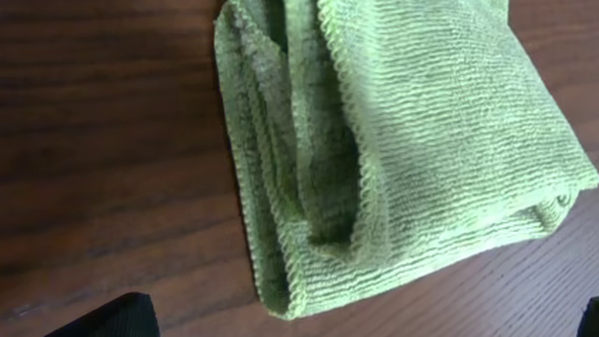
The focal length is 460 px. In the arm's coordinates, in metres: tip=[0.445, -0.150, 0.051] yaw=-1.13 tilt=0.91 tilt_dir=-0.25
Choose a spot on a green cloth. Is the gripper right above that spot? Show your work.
Green cloth: at (413, 165)
Spot straight below the gripper: (233, 292)
Error right in the picture ~ 0.031 m
Error up in the picture ~ 0.037 m
Picture right, in the arm's axes = (cos(yaw), sin(yaw)) = (cos(-1.13), sin(-1.13)) = (0.427, -0.904)
Picture up, in the arm's axes = (-sin(yaw), cos(yaw)) = (0.904, 0.427)
Move = error right * picture right + error up * picture up = 0.031 * (0.427, -0.904) + 0.037 * (0.904, 0.427) = (0.047, -0.012) m
Goal = tip + move = (0.445, -0.150) + (0.047, -0.012) = (0.492, -0.162) m
Length of the move = sqrt(0.047**2 + (-0.012)**2) = 0.049 m
Lined up (within 0.02 m)? 0.049 >= 0.02, so no
